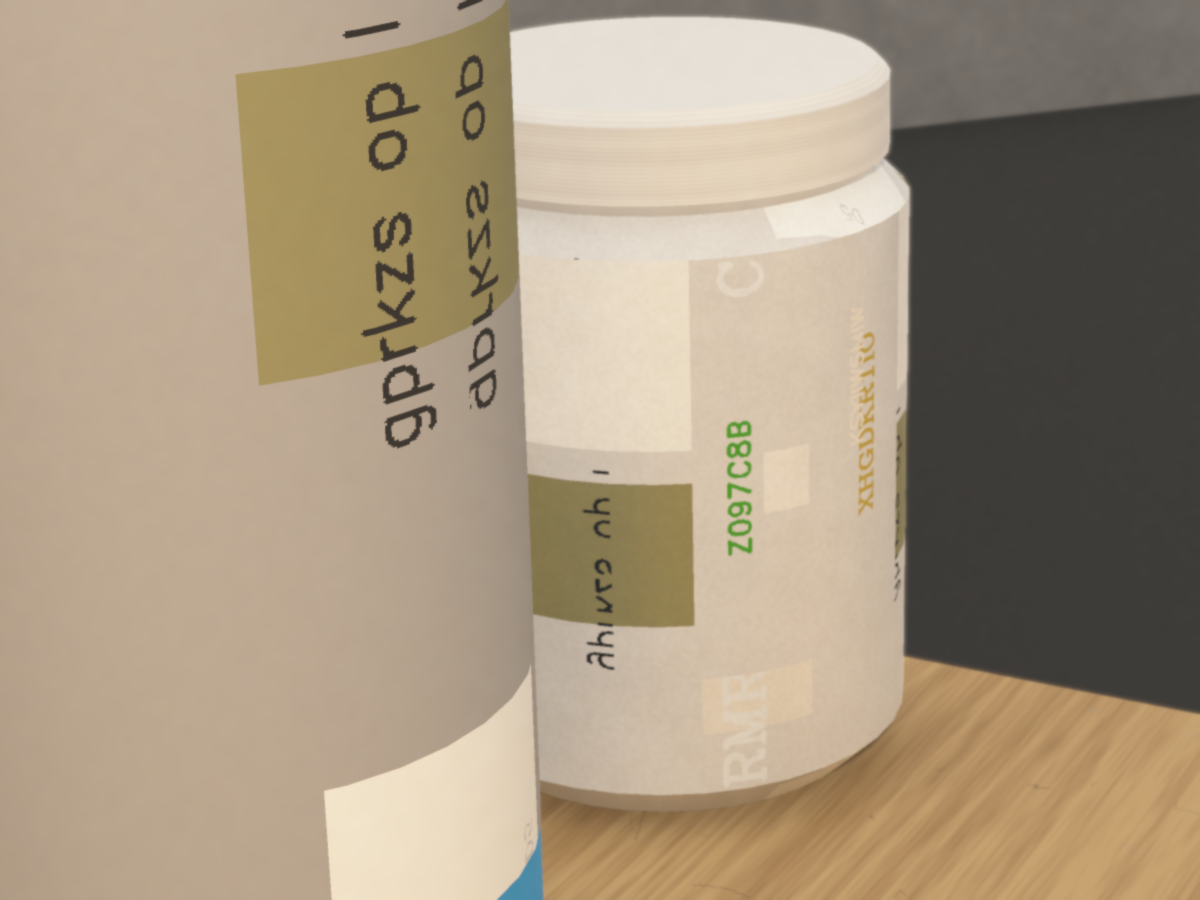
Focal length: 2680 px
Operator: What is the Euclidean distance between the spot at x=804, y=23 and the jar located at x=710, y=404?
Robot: Approximately 365.4 cm
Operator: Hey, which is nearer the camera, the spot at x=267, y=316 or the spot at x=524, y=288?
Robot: The spot at x=267, y=316
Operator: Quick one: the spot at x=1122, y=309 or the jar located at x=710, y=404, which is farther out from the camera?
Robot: The spot at x=1122, y=309
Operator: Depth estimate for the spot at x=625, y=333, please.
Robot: Approximately 37.3 cm
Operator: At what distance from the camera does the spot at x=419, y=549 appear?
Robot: Approximately 27.9 cm
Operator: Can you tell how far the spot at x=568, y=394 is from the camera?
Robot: Approximately 37.8 cm
